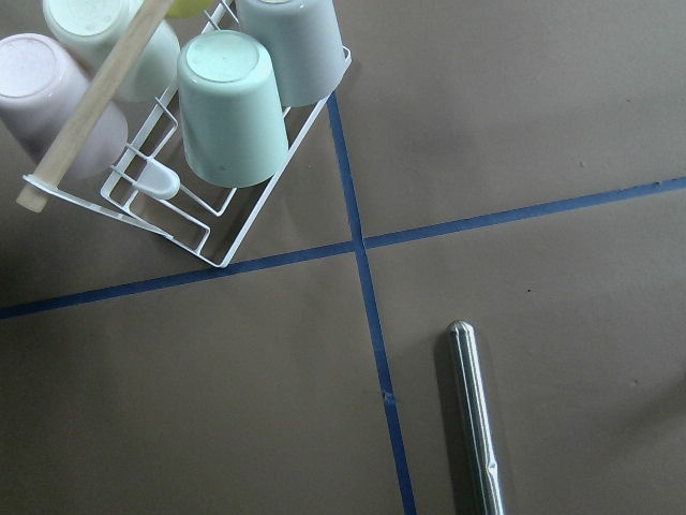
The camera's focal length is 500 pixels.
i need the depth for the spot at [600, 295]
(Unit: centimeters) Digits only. 42.4
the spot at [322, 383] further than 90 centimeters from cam Nope.
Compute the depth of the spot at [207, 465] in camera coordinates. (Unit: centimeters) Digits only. 42.8
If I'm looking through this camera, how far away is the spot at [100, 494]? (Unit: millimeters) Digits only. 430
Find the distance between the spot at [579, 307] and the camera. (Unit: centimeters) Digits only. 42.4
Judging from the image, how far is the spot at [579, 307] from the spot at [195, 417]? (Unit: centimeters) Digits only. 34.3
